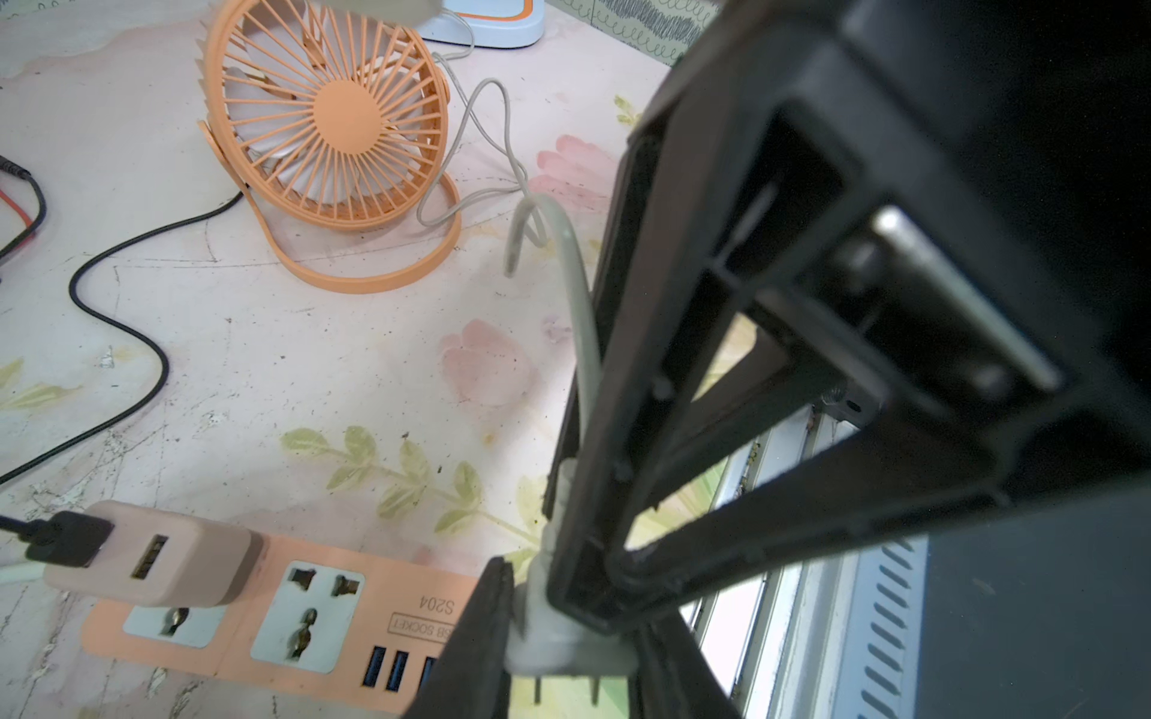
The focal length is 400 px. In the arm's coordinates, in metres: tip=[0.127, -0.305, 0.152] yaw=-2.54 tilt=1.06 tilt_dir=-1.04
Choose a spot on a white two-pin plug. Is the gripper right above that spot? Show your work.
White two-pin plug: at (555, 642)
Where the gripper would land: (567, 578)
Gap right in the picture ~ -0.005 m
Gap up in the picture ~ -0.011 m
Picture right, in the arm's axes = (cos(yaw), sin(yaw)) = (cos(-2.54), sin(-2.54)) = (-0.824, -0.566)
Picture up, in the arm's axes = (-sin(yaw), cos(yaw)) = (0.566, -0.824)
Move = gap right * picture right + gap up * picture up = -0.005 * (-0.824, -0.566) + (-0.011) * (0.566, -0.824) = (-0.002, 0.012) m
Target = tip + move = (0.127, -0.305) + (-0.002, 0.012) = (0.125, -0.293) m
Distance to move = sqrt((-0.002)**2 + 0.012**2) = 0.012 m
Lined up (within 0.02 m)? 0.012 < 0.02, so yes
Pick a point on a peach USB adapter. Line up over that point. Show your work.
Peach USB adapter: at (156, 554)
Where the gripper would land: (567, 578)
Gap right in the picture ~ -0.134 m
Gap up in the picture ~ 0.012 m
Picture right, in the arm's axes = (cos(yaw), sin(yaw)) = (cos(-2.54), sin(-2.54)) = (-0.824, -0.566)
Picture up, in the arm's axes = (-sin(yaw), cos(yaw)) = (0.566, -0.824)
Move = gap right * picture right + gap up * picture up = -0.134 * (-0.824, -0.566) + 0.012 * (0.566, -0.824) = (0.117, 0.066) m
Target = tip + move = (0.127, -0.305) + (0.117, 0.066) = (0.244, -0.239) m
Distance to move = sqrt(0.117**2 + 0.066**2) = 0.134 m
Lined up before moving (within 0.02 m)? 0.134 >= 0.02, so no
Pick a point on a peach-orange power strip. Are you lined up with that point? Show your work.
Peach-orange power strip: at (380, 585)
Where the gripper would land: (567, 578)
Gap right in the picture ~ -0.071 m
Gap up in the picture ~ 0.008 m
Picture right, in the arm's axes = (cos(yaw), sin(yaw)) = (cos(-2.54), sin(-2.54)) = (-0.824, -0.566)
Picture up, in the arm's axes = (-sin(yaw), cos(yaw)) = (0.566, -0.824)
Move = gap right * picture right + gap up * picture up = -0.071 * (-0.824, -0.566) + 0.008 * (0.566, -0.824) = (0.063, 0.034) m
Target = tip + move = (0.127, -0.305) + (0.063, 0.034) = (0.190, -0.271) m
Distance to move = sqrt(0.063**2 + 0.034**2) = 0.072 m
Lined up (within 0.02 m)? 0.072 >= 0.02, so no
